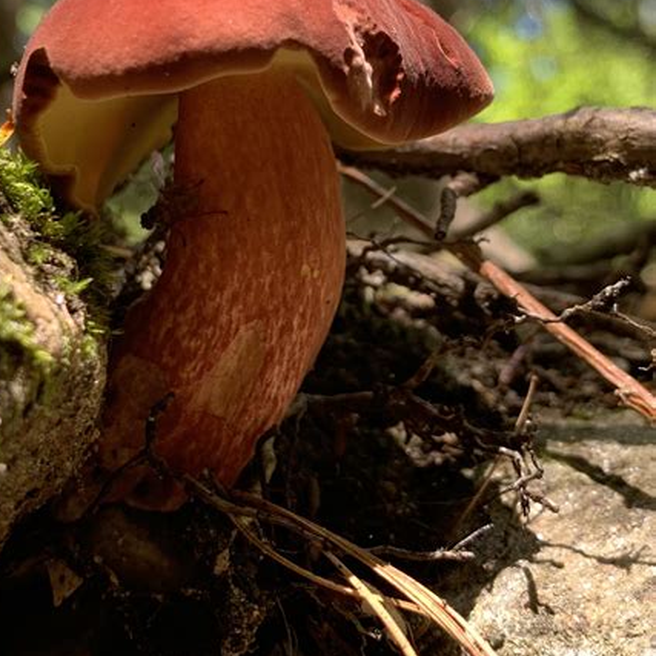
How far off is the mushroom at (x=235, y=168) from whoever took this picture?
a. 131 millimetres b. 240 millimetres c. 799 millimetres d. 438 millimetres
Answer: b. 240 millimetres
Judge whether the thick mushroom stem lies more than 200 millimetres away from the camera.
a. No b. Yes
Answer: b. Yes
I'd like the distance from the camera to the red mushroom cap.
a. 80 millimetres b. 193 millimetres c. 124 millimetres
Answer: b. 193 millimetres
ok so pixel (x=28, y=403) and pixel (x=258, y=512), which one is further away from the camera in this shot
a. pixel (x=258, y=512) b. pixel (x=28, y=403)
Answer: a. pixel (x=258, y=512)
